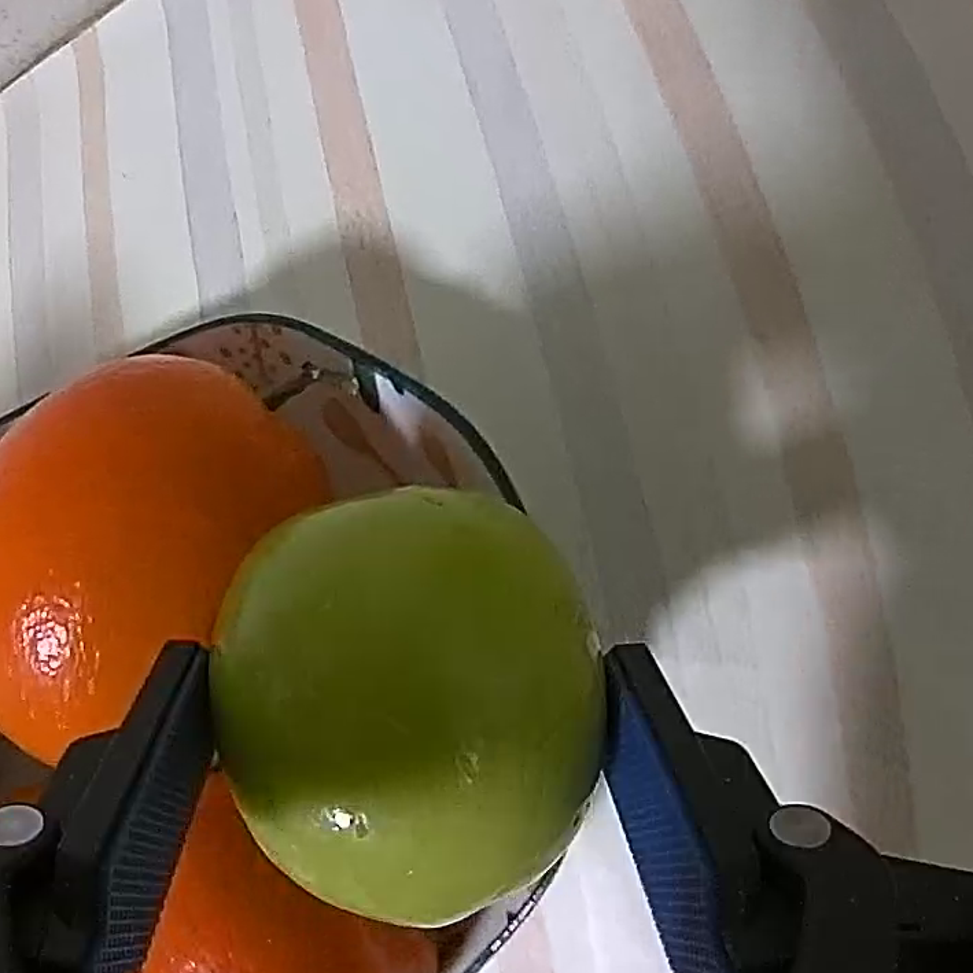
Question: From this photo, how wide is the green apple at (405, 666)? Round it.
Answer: 5 cm, roughly.

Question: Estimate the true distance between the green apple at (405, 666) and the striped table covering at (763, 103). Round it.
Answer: Approximately 14 cm.

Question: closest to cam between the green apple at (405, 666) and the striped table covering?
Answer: Looks like the green apple.

